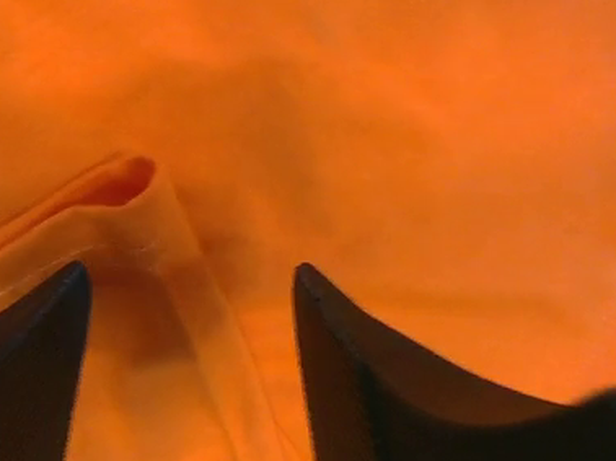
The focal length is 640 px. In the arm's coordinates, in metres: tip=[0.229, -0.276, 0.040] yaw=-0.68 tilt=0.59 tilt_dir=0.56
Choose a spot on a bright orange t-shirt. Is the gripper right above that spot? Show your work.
Bright orange t-shirt: pixel (198, 49)
Spot straight below the gripper: (177, 255)
Gap right in the picture ≈ 0.008 m
Gap up in the picture ≈ 0.051 m
Picture right, in the arm's axes = (cos(yaw), sin(yaw)) = (cos(-0.68), sin(-0.68)) = (0.778, -0.629)
Picture up, in the arm's axes = (-sin(yaw), cos(yaw)) = (0.629, 0.778)
Move = gap right × picture right + gap up × picture up = 0.008 × (0.778, -0.629) + 0.051 × (0.629, 0.778) = (0.038, 0.035) m
Target = tip + move = (0.229, -0.276) + (0.038, 0.035) = (0.267, -0.241) m
Length of the move = √(0.038² + 0.035²) = 0.052 m
Lined up (within 0.02 m)? 0.052 ≥ 0.02, so no
